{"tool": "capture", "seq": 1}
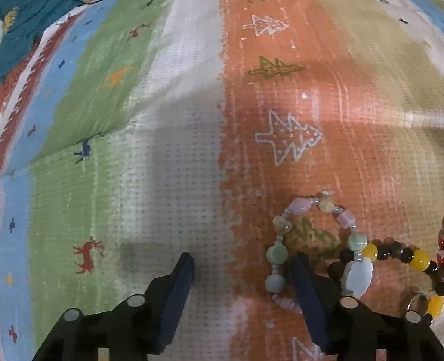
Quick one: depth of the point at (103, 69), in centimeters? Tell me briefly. 20.1 cm from the camera.
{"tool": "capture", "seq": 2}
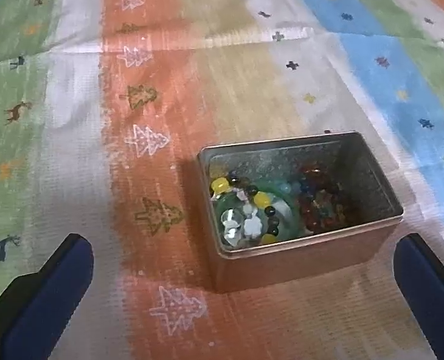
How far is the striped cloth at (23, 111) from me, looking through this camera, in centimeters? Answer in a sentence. Its depth is about 36.0 cm.
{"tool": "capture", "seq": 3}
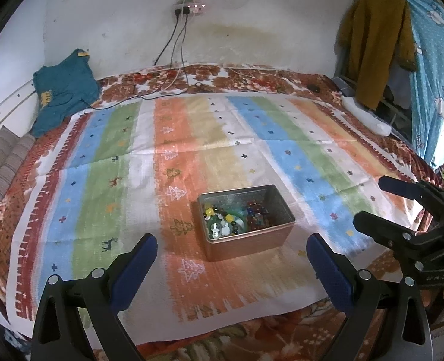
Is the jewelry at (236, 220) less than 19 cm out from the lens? no
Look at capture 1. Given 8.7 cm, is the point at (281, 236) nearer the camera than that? no
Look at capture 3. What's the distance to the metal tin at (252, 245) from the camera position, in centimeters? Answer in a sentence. That's 27.3 cm.
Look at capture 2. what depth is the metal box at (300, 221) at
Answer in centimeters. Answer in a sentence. It's roughly 31.3 cm from the lens.
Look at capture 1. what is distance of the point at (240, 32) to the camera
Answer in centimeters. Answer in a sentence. The depth is 18.2 cm.
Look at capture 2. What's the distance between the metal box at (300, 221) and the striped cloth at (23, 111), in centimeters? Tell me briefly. Approximately 30.5 cm.
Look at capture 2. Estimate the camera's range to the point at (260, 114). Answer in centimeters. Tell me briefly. Somewhere near 39.7 cm.
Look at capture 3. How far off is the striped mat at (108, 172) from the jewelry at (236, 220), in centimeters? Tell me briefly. About 33.2 cm.
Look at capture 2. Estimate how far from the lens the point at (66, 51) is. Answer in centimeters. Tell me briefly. Around 41.6 cm.
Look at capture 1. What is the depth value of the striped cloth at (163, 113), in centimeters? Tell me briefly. Estimated at 15.5 cm.
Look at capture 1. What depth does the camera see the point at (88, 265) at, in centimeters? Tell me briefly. Looks like 12.8 cm.
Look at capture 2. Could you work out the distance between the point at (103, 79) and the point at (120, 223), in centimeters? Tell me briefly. roughly 18.7 cm
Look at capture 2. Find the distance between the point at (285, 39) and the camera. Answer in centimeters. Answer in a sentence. Its depth is about 47.3 cm.
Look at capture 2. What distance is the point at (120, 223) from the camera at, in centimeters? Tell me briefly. About 29.9 cm.
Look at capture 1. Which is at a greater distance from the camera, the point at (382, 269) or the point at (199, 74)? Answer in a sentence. I'd go with the point at (199, 74).
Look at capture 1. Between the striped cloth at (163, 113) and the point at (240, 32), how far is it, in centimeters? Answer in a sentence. It's about 11.0 cm.
